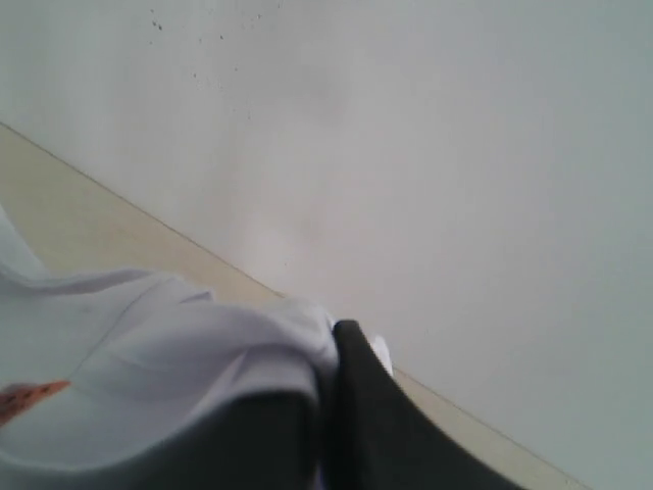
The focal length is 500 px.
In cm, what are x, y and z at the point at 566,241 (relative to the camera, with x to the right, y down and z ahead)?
(26.3, 1.9, 55.1)

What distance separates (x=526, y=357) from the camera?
0.646m

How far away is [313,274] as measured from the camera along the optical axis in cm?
74.3

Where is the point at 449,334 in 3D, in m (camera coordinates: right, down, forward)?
(0.169, 0.149, 0.683)

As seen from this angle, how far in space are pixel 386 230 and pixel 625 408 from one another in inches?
14.20

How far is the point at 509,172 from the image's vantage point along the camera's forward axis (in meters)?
0.540

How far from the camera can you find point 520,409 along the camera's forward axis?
0.690 meters

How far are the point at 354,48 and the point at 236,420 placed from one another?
525 mm

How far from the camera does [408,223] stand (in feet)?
2.057

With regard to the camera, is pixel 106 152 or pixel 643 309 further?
pixel 106 152

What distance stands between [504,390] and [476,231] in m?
0.246

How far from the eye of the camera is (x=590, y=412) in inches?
25.29

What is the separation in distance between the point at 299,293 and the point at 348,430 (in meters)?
0.703

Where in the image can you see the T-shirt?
[185,357]

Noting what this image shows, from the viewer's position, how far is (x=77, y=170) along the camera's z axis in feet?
2.896

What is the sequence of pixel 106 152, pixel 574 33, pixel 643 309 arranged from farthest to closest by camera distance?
1. pixel 106 152
2. pixel 643 309
3. pixel 574 33

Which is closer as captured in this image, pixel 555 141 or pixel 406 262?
pixel 555 141

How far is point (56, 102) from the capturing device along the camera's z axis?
0.814 m
